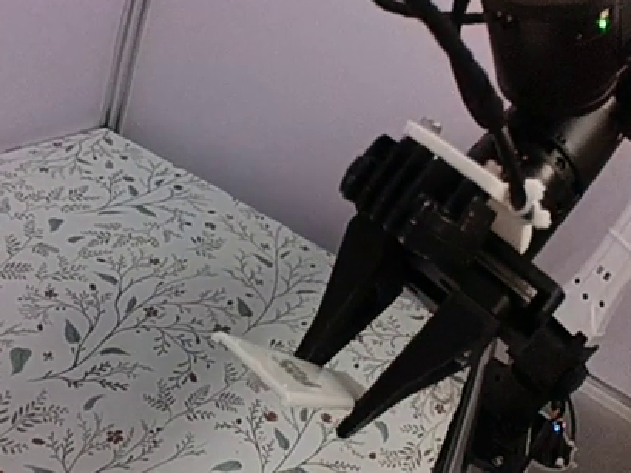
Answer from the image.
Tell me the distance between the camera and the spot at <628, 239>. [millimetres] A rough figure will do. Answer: 451 mm
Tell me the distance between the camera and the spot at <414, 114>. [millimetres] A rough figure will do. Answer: 712 mm
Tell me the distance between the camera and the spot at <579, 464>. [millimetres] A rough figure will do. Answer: 540 mm
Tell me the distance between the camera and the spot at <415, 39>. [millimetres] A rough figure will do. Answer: 677 mm
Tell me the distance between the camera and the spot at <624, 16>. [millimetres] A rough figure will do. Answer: 188 mm
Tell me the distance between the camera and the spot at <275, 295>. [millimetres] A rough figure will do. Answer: 618 mm
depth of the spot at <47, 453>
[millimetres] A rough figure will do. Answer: 333 mm
